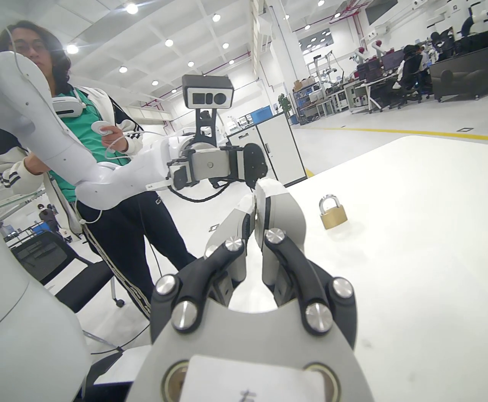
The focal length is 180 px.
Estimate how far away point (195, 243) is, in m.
2.088
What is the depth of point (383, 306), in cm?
18.5
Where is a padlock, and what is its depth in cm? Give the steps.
Pixel: (334, 215)
Opposite edges: (320, 214), (343, 206)
Span in the image = sqrt((343 - 320)^2 + (214 - 206)^2) = 24 px
True span: about 4.3 cm
Depth = focal length * true span / span in the image = 180 * 4.3 / 24 = 32.2 cm
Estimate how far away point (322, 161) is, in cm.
262.0
